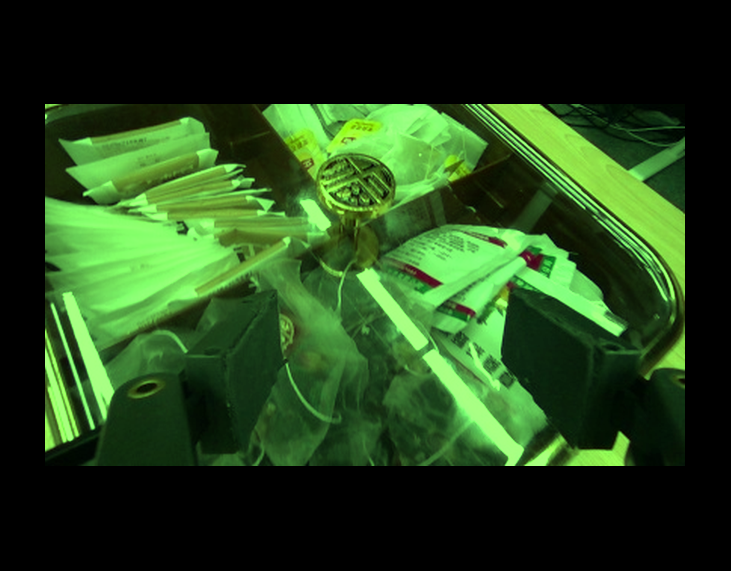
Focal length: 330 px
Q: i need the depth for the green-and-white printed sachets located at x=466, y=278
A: Approximately 16.3 cm.
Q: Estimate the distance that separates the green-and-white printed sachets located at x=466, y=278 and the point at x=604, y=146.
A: Best guess: 168.7 cm.
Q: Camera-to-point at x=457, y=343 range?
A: 16.0 cm from the camera.
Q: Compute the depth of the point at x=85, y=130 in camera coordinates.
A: Its depth is about 16.6 cm.
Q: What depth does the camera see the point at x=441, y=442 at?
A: Approximately 12.1 cm.
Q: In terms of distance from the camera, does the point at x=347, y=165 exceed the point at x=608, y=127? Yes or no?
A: No.
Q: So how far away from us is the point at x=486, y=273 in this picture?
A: Around 16.5 cm.
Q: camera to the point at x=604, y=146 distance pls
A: Its depth is about 140.1 cm.
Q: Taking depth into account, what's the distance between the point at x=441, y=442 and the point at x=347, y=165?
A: My estimate is 11.6 cm.
